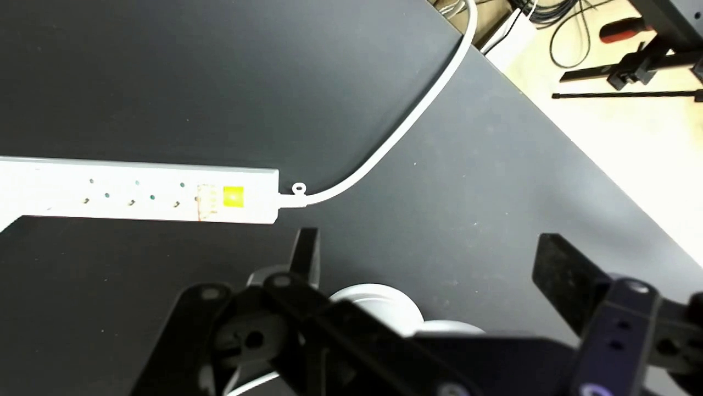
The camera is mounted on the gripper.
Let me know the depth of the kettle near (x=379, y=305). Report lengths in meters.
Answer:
Roughly 0.45 meters from the viewpoint.
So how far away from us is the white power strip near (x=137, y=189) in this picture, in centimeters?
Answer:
The camera is 39 centimeters from the white power strip near (x=137, y=189).
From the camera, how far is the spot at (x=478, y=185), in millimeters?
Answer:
Its depth is about 444 millimeters.
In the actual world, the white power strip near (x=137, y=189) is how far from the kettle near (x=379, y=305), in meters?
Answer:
About 0.28 meters.
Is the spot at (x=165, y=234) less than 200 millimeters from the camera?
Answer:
No
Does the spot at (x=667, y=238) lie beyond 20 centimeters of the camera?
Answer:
Yes
